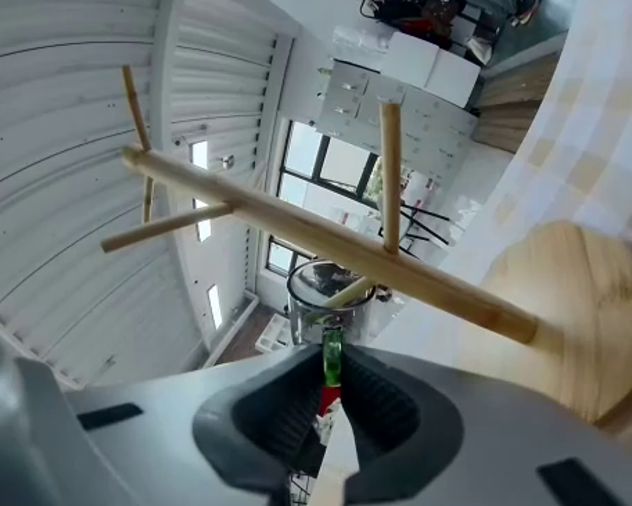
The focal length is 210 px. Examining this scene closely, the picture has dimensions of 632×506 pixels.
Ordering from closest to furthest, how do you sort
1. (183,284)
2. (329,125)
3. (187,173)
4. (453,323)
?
(187,173) → (453,323) → (329,125) → (183,284)

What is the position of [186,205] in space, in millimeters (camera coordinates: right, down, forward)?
(-1623, -573, 2371)

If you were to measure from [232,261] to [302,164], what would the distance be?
92.41 inches

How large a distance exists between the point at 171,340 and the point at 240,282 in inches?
83.24

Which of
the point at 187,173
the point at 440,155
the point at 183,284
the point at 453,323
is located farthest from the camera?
the point at 183,284

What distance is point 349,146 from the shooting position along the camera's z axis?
3095 mm

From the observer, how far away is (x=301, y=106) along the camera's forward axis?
2.714 m

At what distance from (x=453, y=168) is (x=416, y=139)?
22.84 inches

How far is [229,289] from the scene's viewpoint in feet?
14.539

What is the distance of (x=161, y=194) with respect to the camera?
1845 mm

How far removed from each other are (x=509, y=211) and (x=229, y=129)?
308.6 centimetres

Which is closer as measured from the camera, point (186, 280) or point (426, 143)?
point (426, 143)

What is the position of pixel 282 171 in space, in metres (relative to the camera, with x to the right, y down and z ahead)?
(-0.641, -1.509, 3.699)

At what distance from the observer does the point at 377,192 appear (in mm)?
3347

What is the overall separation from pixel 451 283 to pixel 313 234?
7.8 cm

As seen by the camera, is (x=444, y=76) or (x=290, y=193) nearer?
(x=444, y=76)

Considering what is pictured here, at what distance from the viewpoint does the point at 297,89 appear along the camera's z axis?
8.508 feet

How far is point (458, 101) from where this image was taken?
166.0cm

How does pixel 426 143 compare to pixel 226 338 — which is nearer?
pixel 426 143

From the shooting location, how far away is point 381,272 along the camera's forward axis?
0.104m

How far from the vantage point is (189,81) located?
5.015ft

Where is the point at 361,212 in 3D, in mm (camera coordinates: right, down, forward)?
(797, -715, 3609)

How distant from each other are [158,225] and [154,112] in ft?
7.107
